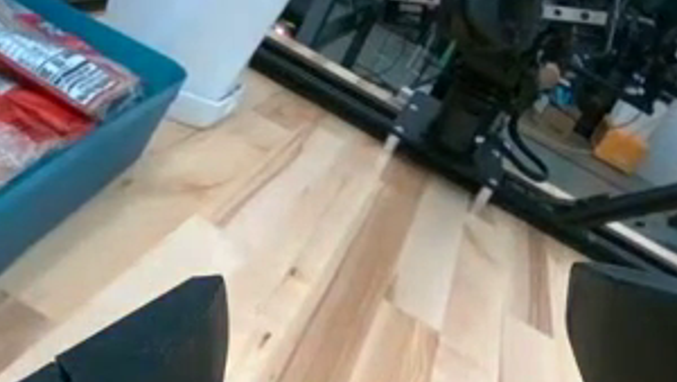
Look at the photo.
Input: is pixel (531, 371) further away than 22 cm from cam
Output: yes
Input: what depth is pixel (132, 161) at
Output: Maybe 49.1 cm.
Input: What depth would a depth sensor at the camera report for pixel (328, 283)?
Output: I'd say 50.1 cm.
Input: Is the camera closer to pixel (535, 315) than to pixel (215, 227)?
Output: no
Input: Distance of pixel (229, 150) from the lens?
Output: The depth is 61.3 cm.
Input: Along the viewing direction, how far away is pixel (143, 213)?
Output: About 47.5 cm from the camera.
